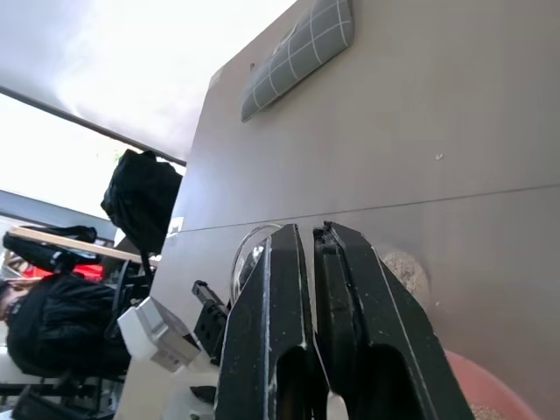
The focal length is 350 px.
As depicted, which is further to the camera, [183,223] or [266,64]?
[183,223]

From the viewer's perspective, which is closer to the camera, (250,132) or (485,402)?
(485,402)

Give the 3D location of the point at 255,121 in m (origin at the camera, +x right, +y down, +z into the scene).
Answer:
(-0.034, -0.143, 0.558)

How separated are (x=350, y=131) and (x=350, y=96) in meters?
0.047

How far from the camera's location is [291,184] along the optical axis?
0.412m

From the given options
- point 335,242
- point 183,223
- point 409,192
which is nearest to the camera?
point 335,242

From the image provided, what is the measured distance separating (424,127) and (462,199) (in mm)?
76

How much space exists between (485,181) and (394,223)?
0.072 m

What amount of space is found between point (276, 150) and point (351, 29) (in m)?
0.171

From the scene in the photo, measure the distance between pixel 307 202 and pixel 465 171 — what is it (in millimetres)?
167

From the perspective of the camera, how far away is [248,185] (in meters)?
0.506

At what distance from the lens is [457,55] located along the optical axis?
0.927 feet

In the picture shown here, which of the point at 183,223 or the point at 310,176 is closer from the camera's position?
the point at 310,176

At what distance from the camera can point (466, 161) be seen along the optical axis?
9.69 inches

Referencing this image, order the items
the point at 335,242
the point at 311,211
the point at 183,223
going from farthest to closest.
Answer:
the point at 183,223 → the point at 311,211 → the point at 335,242

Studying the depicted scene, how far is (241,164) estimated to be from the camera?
21.54 inches

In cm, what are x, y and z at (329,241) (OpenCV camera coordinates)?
(1.2, 0.7, 8.1)

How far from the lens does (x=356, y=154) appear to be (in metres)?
0.339

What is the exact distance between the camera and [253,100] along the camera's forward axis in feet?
1.717

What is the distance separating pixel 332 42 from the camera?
1.349ft

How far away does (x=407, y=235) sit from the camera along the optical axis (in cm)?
26.4

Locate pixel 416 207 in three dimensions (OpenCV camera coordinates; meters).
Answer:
(0.107, -0.002, 0.266)

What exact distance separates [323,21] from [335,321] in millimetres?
440
